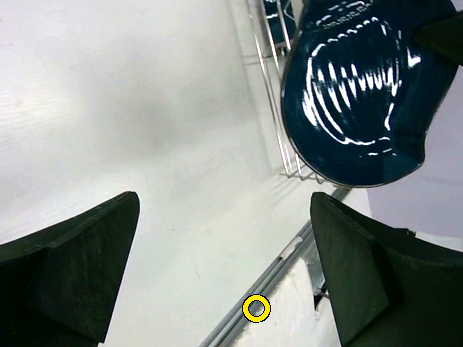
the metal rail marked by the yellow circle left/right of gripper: right
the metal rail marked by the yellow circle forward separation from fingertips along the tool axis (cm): 3
